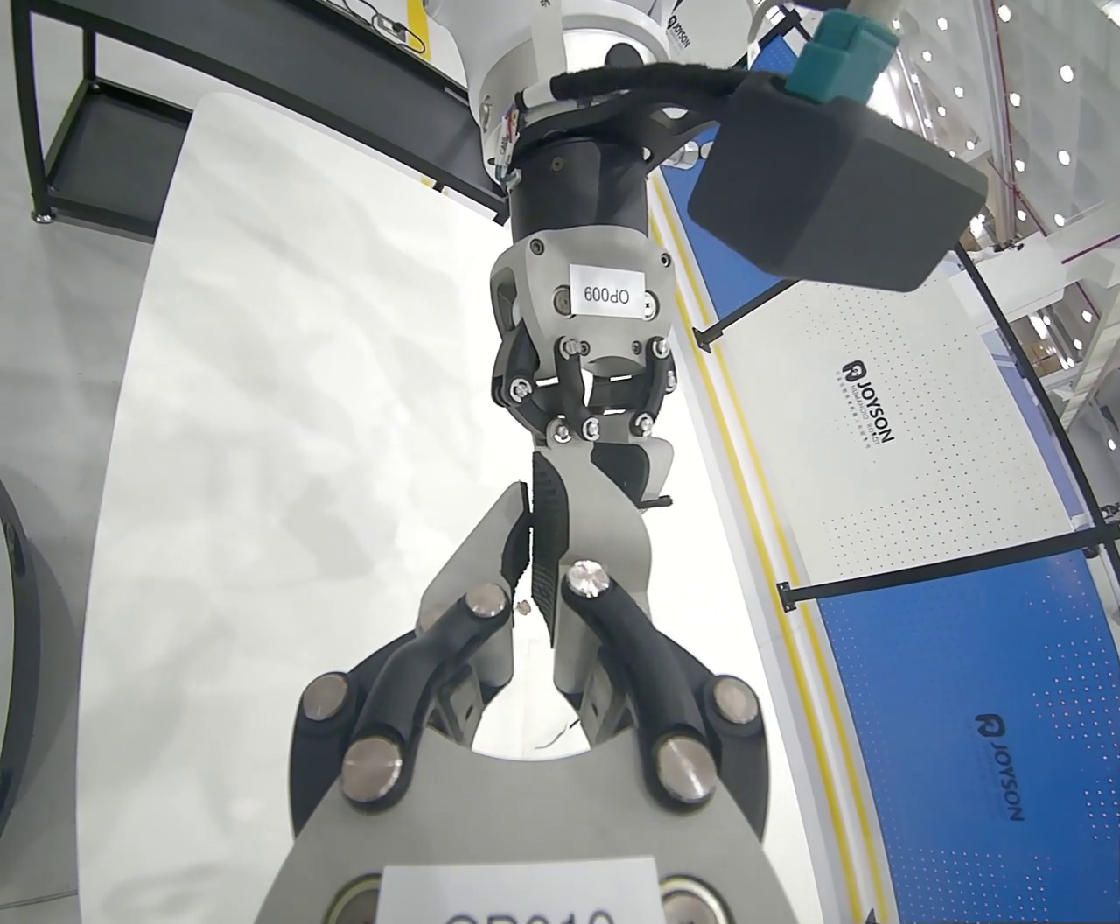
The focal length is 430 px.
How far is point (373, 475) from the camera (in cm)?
27.9
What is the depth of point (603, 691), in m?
0.078
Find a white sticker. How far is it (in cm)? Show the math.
Position in the image: (589, 890)
Endpoints: (381, 890), (659, 890)
Size in the image = 659 - 381 = 278 px
Physical size ≈ 3.2 cm
Distance = focal length · physical size / size in the image = 430 · 3.2 / 278 = 4.9 cm
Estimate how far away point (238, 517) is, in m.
0.224
